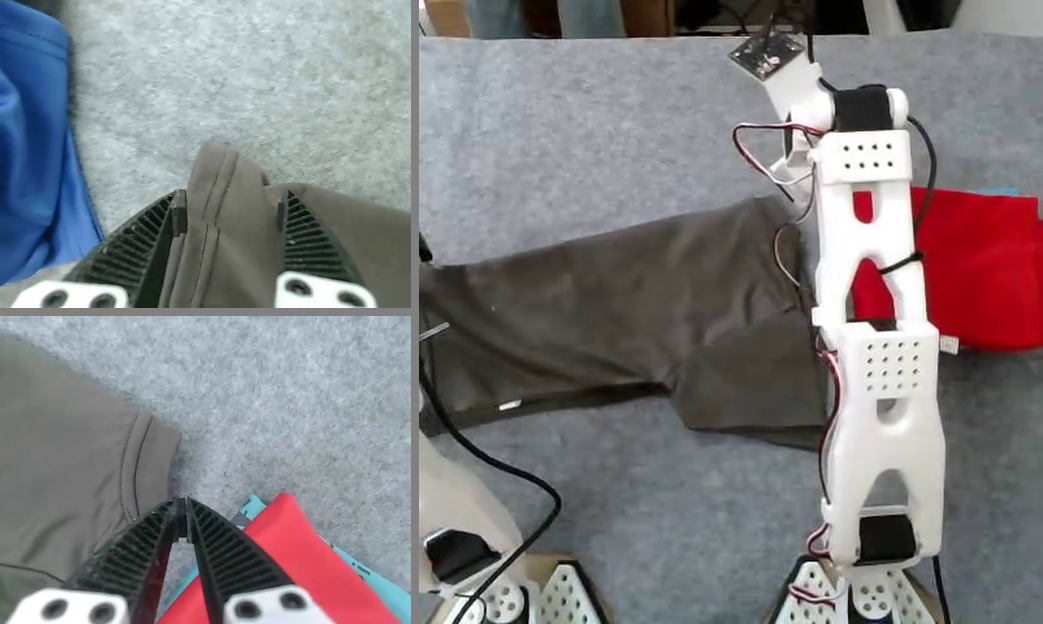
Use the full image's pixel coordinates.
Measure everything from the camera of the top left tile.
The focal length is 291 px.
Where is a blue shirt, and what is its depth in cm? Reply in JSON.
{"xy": [32, 128], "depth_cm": 13.8}
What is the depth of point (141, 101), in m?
0.159
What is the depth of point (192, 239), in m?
0.156
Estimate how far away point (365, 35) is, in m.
0.156
